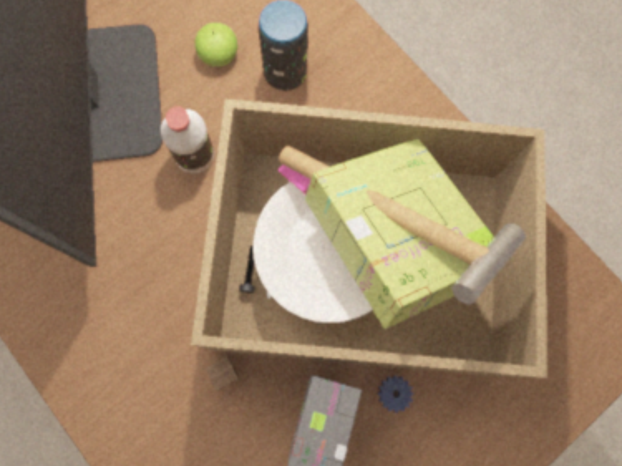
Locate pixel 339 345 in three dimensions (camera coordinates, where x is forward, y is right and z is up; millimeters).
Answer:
(867, 39, -156)

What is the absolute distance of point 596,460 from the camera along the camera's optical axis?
1.596 m

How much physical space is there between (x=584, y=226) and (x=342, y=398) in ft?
4.205

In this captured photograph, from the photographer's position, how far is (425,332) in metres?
0.873

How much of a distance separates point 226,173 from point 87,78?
261 mm

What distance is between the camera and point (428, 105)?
3.125 feet

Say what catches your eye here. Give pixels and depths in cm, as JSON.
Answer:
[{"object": "bottle", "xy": [188, 140], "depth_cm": 81.7}, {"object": "jar", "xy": [284, 43], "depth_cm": 81.4}, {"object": "monitor", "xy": [30, 40], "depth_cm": 65.4}, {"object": "box", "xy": [324, 430], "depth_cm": 69.1}]

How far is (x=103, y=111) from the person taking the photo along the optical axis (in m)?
0.929

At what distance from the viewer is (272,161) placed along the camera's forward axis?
92.4cm

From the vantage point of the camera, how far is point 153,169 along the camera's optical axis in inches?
36.25

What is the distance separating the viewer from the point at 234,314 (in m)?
0.874

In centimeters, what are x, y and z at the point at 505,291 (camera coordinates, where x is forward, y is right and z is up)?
(83.5, 26.1, -7.8)

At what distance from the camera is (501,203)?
88.2cm

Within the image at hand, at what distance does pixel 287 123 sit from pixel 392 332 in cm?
32.4

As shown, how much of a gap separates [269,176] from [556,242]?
0.434 metres
